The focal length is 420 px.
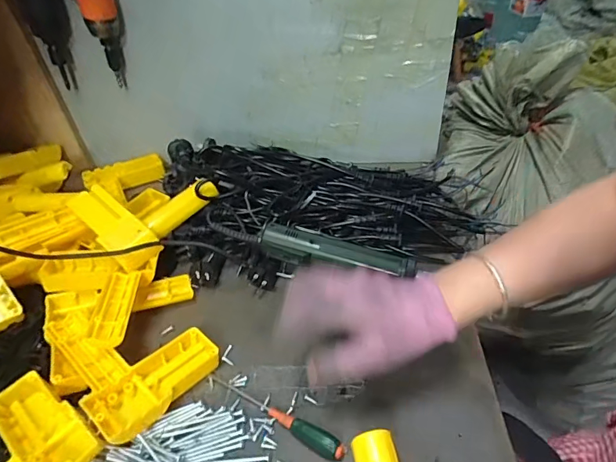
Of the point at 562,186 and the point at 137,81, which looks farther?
the point at 137,81

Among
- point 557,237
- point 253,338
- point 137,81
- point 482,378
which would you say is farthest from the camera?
point 137,81

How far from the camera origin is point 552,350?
741mm

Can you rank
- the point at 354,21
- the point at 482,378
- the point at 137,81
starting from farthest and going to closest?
the point at 137,81 > the point at 354,21 > the point at 482,378

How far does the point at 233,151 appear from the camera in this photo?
1.988 feet

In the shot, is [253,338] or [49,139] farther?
[49,139]

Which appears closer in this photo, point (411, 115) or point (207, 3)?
point (207, 3)

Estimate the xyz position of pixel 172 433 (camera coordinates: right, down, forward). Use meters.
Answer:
(-0.119, 0.181, 0.385)

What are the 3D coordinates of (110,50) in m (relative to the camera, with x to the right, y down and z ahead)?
(-0.271, -0.251, 0.608)

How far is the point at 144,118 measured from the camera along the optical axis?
0.689 meters

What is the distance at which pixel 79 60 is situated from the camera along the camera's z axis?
634 mm

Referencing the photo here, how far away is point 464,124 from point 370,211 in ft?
1.072

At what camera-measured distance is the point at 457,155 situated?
72.3cm

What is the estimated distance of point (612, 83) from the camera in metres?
2.030

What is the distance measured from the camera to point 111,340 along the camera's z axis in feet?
1.346

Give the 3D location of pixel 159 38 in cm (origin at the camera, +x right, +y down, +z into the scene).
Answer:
(-21.0, -27.8, 62.2)

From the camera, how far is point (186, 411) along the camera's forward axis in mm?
401

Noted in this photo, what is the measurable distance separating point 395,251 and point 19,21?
0.581 metres

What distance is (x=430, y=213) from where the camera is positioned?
22.48 inches

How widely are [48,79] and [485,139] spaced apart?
0.705 metres

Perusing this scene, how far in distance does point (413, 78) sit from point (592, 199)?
13.58 inches

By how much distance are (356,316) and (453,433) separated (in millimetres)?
149

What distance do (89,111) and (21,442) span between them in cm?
48.7
